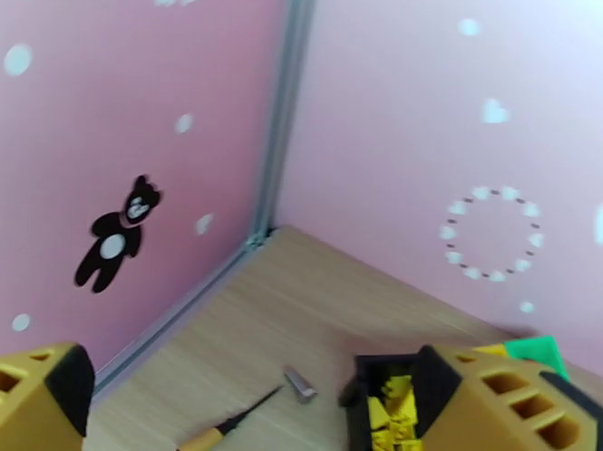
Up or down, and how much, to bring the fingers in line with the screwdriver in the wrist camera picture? Shift 32.9 centimetres down to line up.
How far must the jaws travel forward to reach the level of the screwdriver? That'd be 12.6 centimetres.
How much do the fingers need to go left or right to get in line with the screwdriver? My estimate is 3.9 centimetres left.
